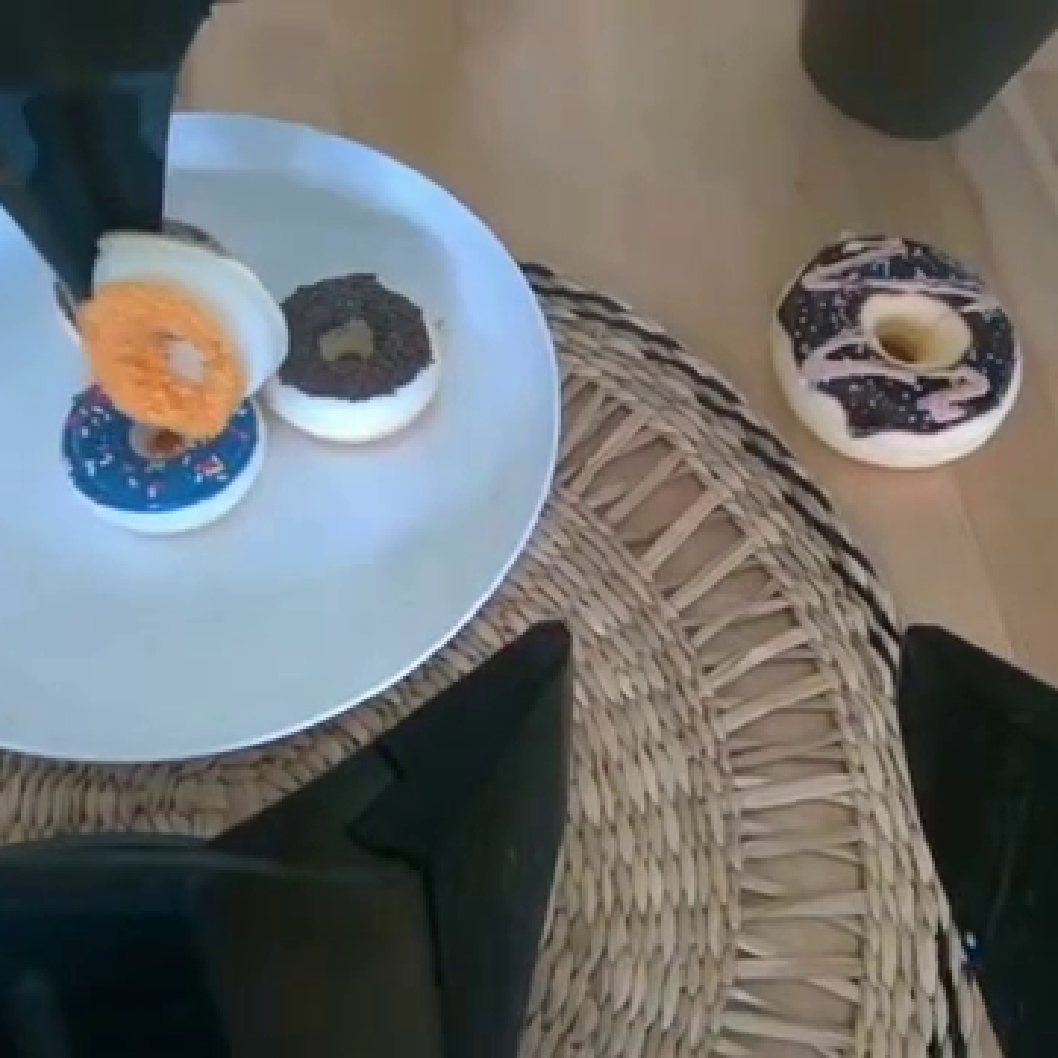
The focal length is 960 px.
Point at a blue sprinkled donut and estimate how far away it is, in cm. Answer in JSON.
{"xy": [148, 471], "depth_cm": 24.1}
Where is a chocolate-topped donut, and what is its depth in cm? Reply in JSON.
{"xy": [894, 333], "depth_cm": 31.2}
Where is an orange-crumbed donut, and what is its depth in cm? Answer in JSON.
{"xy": [148, 324], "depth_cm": 21.5}
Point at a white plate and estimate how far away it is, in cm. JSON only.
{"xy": [63, 636], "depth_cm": 24.0}
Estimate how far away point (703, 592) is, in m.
0.28
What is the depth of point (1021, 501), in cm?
32.1
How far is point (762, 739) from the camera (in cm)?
26.7
